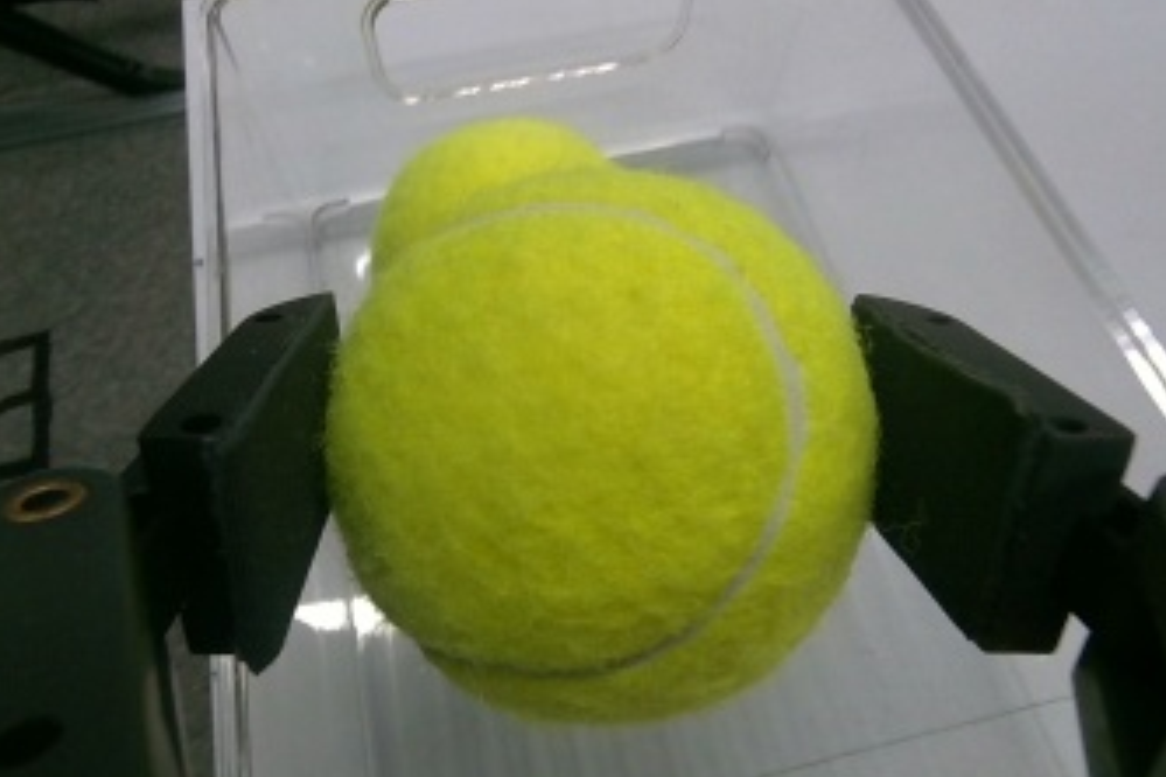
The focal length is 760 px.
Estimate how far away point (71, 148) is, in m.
1.146
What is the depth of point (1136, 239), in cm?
23.0
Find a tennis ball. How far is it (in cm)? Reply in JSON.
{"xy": [600, 421], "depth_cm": 7.9}
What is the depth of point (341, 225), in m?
0.234
